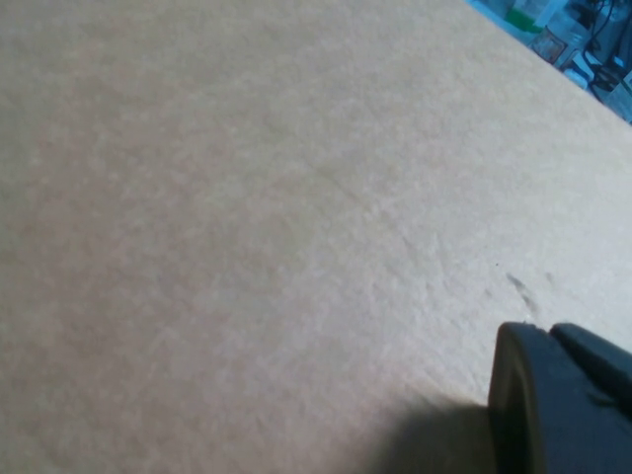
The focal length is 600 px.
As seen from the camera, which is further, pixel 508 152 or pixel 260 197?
pixel 508 152

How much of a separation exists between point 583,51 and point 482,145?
984 mm

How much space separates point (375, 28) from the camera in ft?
0.636

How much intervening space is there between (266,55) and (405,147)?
0.043 metres

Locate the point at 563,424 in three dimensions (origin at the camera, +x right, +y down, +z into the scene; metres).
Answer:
(0.032, 0.024, 0.080)

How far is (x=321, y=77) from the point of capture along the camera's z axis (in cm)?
16.1

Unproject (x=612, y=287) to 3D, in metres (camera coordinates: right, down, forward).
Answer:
(0.076, 0.012, 0.156)

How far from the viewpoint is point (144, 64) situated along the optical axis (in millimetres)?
134

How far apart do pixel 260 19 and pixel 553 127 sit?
103 mm

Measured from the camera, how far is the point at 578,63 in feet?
3.332

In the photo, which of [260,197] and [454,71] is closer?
[260,197]

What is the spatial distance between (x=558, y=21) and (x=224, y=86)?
1.037 m

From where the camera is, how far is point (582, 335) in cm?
10.9

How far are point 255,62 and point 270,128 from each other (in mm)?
25

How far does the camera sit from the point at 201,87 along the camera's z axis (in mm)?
138

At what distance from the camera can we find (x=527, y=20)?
1031 millimetres

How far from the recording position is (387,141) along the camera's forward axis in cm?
15.6

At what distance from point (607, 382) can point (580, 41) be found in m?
1.073

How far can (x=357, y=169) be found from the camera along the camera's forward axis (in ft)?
0.470

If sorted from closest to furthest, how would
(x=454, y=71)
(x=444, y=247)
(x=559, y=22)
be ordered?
(x=444, y=247) → (x=454, y=71) → (x=559, y=22)

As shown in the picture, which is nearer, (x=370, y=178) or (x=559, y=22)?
(x=370, y=178)

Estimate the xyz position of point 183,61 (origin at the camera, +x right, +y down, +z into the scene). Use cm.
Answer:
(-3.1, -4.2, 14.1)

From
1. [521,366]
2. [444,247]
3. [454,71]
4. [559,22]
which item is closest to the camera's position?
[521,366]
